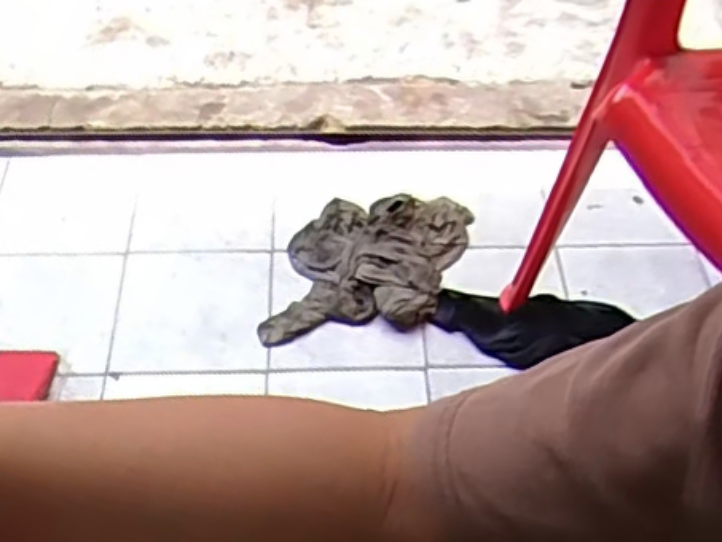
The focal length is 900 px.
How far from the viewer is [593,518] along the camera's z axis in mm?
306

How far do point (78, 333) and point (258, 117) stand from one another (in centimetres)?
54.9

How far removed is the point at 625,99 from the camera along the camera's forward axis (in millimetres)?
853

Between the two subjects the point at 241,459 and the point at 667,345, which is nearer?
the point at 667,345

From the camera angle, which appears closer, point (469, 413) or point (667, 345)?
point (667, 345)

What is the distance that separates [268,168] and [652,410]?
117.8 centimetres

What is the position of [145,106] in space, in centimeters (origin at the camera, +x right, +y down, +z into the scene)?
(-36.7, -28.1, 153.2)

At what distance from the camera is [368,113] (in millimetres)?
1546

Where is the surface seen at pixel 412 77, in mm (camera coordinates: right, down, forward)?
(93, -355, 1643)

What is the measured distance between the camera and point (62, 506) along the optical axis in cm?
30.7

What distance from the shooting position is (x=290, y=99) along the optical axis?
1560 mm

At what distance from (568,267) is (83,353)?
64.6cm

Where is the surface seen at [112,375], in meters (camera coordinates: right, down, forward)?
(-0.311, 0.131, 1.123)

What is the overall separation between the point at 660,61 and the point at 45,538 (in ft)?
2.461

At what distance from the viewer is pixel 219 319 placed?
1.162 m

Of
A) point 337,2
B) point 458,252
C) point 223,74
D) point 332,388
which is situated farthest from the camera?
point 337,2

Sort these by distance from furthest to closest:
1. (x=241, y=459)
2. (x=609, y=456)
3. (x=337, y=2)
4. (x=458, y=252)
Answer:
(x=337, y=2), (x=458, y=252), (x=241, y=459), (x=609, y=456)

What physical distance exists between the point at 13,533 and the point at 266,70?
1.423 m

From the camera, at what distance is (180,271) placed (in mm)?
1206

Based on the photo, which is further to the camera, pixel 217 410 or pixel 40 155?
pixel 40 155

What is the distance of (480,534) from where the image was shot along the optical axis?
333 millimetres

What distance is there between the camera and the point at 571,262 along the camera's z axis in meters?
1.224

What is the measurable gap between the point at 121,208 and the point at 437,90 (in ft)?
1.989
